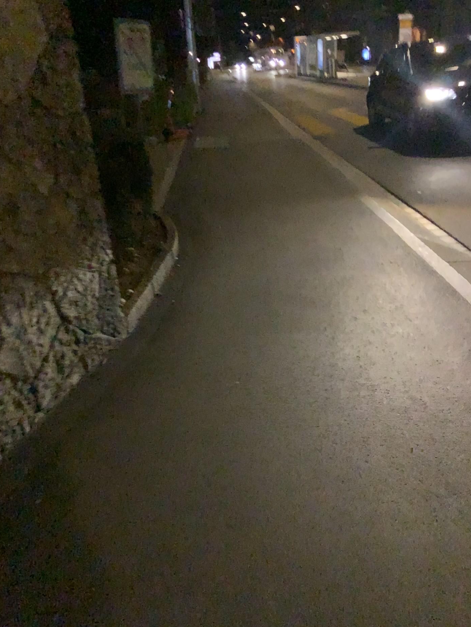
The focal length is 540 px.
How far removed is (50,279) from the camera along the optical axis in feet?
7.93

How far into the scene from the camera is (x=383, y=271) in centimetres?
398

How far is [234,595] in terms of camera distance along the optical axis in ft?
5.20

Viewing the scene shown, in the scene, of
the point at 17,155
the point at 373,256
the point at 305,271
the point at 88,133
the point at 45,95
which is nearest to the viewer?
the point at 17,155

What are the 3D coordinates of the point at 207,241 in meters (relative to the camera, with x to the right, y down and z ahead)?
(-0.25, -0.64, 4.77)

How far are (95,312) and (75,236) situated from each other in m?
0.43

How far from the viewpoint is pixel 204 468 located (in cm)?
207

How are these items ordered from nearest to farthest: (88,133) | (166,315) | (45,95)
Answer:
(45,95) → (88,133) → (166,315)

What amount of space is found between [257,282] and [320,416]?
1.66m

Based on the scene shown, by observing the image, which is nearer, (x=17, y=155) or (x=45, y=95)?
(x=17, y=155)

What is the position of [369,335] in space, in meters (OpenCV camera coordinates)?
(0.75, 0.12, 3.05)

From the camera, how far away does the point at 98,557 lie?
172 cm

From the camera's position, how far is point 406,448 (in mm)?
2136

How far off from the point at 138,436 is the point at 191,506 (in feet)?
1.60

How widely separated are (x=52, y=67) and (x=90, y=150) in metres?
0.49

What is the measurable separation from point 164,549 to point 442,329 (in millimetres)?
2052

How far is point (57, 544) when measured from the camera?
1767mm

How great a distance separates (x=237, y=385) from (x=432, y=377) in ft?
3.08

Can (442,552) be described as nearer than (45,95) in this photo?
Yes

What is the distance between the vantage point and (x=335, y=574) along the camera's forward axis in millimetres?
1616

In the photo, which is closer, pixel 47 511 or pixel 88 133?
pixel 47 511

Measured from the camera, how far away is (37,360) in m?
2.37

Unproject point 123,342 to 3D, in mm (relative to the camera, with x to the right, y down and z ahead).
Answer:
(-633, 165, 3052)
